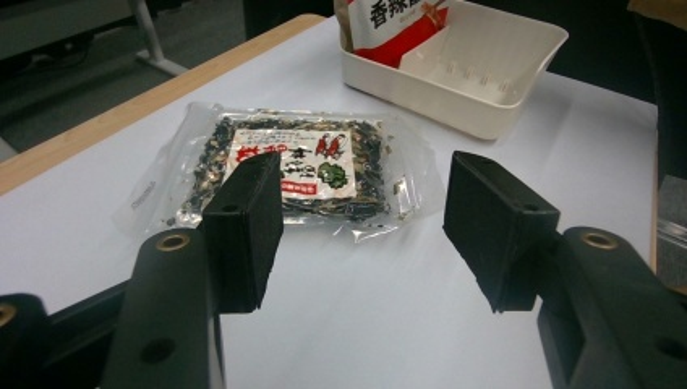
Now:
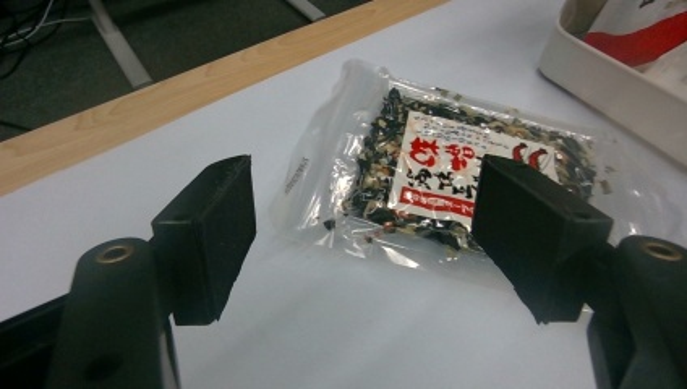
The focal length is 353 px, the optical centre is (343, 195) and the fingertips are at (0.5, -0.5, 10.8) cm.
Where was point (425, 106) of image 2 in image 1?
[249, 123]
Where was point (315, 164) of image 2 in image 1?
[160, 184]
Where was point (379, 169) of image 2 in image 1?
[212, 174]
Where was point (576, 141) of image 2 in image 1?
[368, 124]
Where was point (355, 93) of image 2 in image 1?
[192, 126]
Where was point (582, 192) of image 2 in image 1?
[370, 156]
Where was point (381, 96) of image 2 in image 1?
[214, 124]
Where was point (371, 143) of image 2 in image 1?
[205, 158]
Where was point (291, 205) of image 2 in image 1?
[140, 216]
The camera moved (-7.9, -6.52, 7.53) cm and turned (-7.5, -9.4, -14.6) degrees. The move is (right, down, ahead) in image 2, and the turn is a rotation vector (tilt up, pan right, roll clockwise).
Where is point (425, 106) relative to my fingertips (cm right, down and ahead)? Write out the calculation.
Match in image 1: (249, 123)
Lens distortion: small
Corrected for the turn = (249, 123) rotated by (7.5, 9.4, 14.6) degrees = (333, 62)
Parallax in x = 333 - 425 = -92 px
Pixels from centre = 333 - 343 = -10 px
Depth = (focal length * move right - pixels from centre * move ahead) / parallax = (353 * (-7.9) - (-10) * 7.53) / (-92) = (-2788.7 - (-75.3)) / (-92) = -2713.4 / (-92) = 29.5 cm
Right of the camera = (x - centre x) * depth / focal length = (425 - 343) * 29.5 / 353 = 6.9 cm
Down from the camera = (y - centre y) * depth / focal length = (106 - 195) * 29.5 / 353 = -7.4 cm
From the fingertips = (right, down, depth) - fingertips = (6.9, -7.4, 29.5) - (0.5, -0.5, 10.8) = (6.4, -6.9, 18.7) cm
Between the fingers? no
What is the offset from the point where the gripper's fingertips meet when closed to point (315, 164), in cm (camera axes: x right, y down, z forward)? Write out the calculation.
Match in image 1: (160, 184)
Lens distortion: small
Corrected for the turn = (160, 184) rotated by (7.5, 9.4, 14.6) degrees = (239, 103)
Parallax in x = 239 - 315 = -76 px
Pixels from centre = 239 - 343 = -104 px
Depth = (focal length * move right - pixels from centre * move ahead) / parallax = (353 * (-7.9) - (-104) * 7.53) / (-76) = (-2788.7 - (-783.12)) / (-76) = -2005.58 / (-76) = 26.4 cm
Right of the camera = (x - centre x) * depth / focal length = (315 - 343) * 26.4 / 353 = -2.1 cm
Down from the camera = (y - centre y) * depth / focal length = (164 - 195) * 26.4 / 353 = -2.3 cm
From the fingertips = (right, down, depth) - fingertips = (-2.1, -2.3, 26.4) - (0.5, -0.5, 10.8) = (-2.6, -1.8, 15.6) cm
Between the fingers? no
